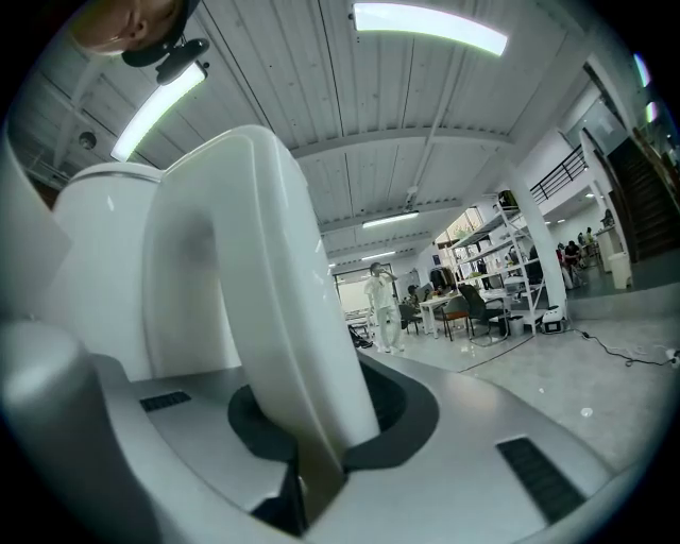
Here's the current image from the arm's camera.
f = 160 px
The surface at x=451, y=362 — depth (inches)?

71 in

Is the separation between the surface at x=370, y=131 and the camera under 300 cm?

yes

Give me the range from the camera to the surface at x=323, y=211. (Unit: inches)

128 in

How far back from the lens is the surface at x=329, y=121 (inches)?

57 in

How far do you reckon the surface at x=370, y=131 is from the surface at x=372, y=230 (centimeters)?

280 cm

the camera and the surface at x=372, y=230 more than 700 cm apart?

no

